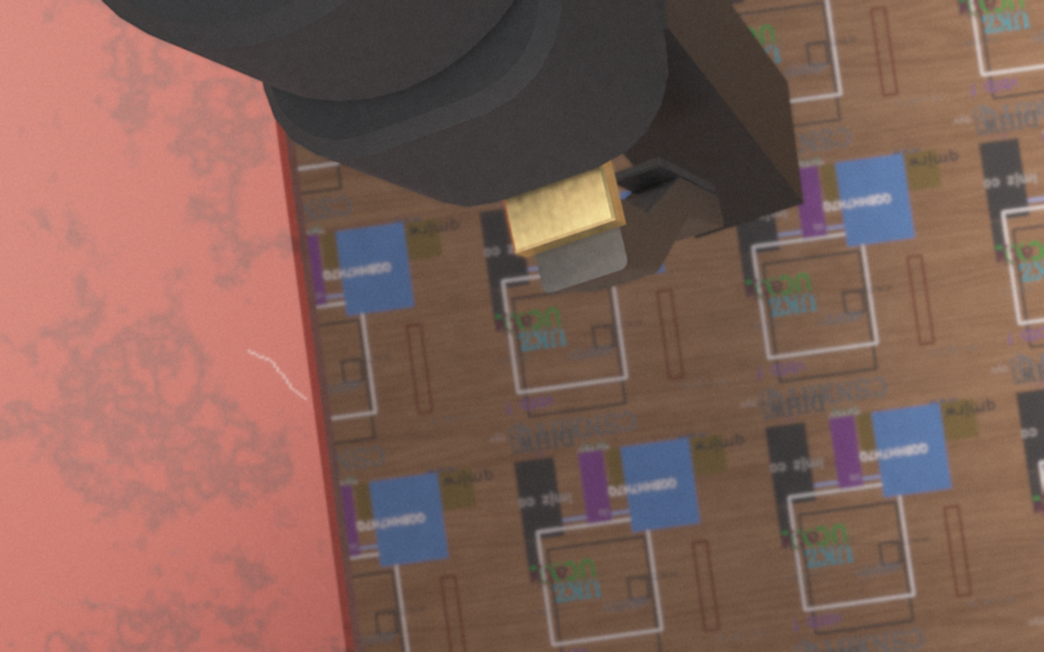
Pixel (650, 48) is how far from the camera? Answer: roughly 41.4 cm
Please determine how far apart pixel (667, 134) and pixel (723, 59) are. Answer: roughly 2.0 cm
Straight-line distance, pixel (64, 629) to pixel (703, 214)? Answer: roughly 21.3 cm
What's the distance from my viewpoint to pixel (703, 214)? Answer: roughly 48.8 cm
What distance is there between pixel (650, 48) and pixel (346, 131)? Answer: roughly 5.9 cm
